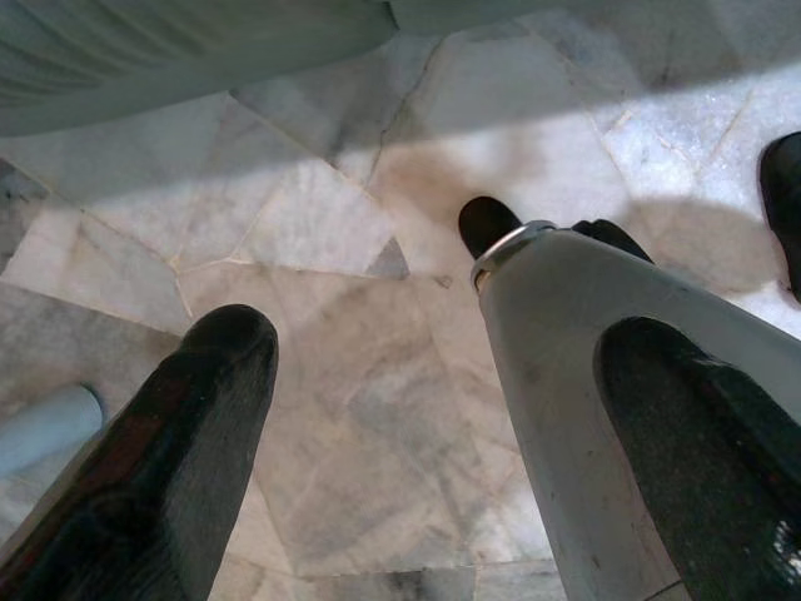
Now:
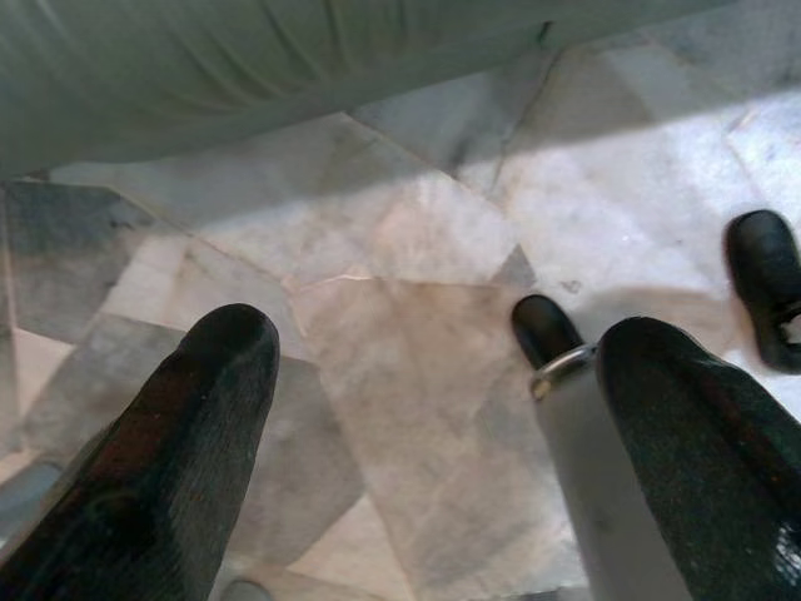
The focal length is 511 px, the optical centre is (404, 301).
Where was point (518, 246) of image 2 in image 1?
[393, 238]
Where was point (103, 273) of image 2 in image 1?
[0, 243]
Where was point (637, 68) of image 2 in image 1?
[516, 60]
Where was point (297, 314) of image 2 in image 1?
[183, 294]
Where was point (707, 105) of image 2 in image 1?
[584, 104]
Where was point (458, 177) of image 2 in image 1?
[337, 165]
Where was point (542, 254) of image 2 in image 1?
[416, 248]
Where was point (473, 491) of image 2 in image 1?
[347, 474]
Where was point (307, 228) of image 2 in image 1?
[192, 209]
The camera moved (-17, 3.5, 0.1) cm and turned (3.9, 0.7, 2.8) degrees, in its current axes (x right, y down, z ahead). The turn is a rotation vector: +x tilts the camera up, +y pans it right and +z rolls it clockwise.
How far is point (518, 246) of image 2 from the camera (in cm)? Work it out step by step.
Same point in image 1: (393, 238)
Lens distortion: small
Without the rotation = (393, 238) rotated by (-3.9, -0.7, -2.8) degrees = (385, 274)
Shift in x = 385 - 518 = -133 px
Pixels from centre = 385 - 404 = -19 px
Depth = (focal length * move right - pixels from centre * move ahead) / shift = (511 * (-17) - (-19) * 0.1) / (-133) = (-8687 - (-1.9)) / (-133) = -8685.1 / (-133) = 65.3 cm
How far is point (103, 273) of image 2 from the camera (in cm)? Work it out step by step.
Same point in image 1: (0, 243)
Lens distortion: small
Without the rotation = (0, 243) rotated by (-3.9, -0.7, -2.8) degrees = (-10, 298)
Shift in x = -10 - 103 = -113 px
Pixels from centre = -10 - 404 = -414 px
Depth = (focal length * move right - pixels from centre * move ahead) / shift = (511 * (-17) - (-414) * 0.1) / (-113) = (-8687 - (-41.4)) / (-113) = -8645.6 / (-113) = 76.5 cm
